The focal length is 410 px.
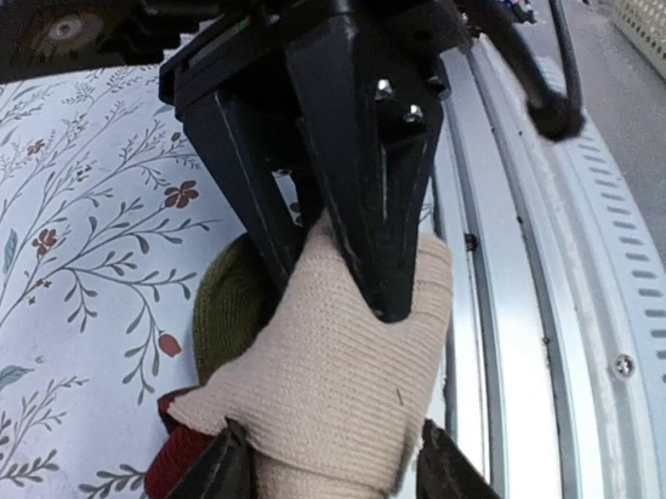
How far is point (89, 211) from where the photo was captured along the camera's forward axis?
18.0 cm

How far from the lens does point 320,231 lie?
0.116 m

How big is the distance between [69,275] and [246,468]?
127mm

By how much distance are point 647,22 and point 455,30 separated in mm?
453

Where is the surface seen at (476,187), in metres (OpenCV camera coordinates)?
(0.073, -0.031, 0.200)

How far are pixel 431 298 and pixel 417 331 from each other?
0.012 m

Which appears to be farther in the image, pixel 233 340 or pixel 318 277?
pixel 233 340

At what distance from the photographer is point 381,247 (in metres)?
0.104

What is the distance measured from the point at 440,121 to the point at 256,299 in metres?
0.088

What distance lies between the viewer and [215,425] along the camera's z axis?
9.2 cm

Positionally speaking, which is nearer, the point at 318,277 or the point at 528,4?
the point at 318,277

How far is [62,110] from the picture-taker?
0.766 feet

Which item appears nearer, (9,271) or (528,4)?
(9,271)

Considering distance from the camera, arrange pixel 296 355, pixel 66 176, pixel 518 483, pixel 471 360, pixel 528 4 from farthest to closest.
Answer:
pixel 528 4
pixel 66 176
pixel 471 360
pixel 518 483
pixel 296 355

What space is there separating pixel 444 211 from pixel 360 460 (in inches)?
5.08

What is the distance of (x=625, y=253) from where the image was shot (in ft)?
0.579

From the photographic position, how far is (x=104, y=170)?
0.198m

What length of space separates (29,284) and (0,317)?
21 millimetres

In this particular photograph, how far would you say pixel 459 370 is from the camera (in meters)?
0.143

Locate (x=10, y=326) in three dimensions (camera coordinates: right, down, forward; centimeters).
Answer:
(-13.9, 3.5, 14.0)

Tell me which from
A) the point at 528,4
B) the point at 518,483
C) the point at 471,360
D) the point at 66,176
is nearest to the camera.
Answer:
the point at 518,483

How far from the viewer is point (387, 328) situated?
0.104 m

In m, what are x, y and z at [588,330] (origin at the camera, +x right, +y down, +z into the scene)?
(0.109, 0.035, 0.151)
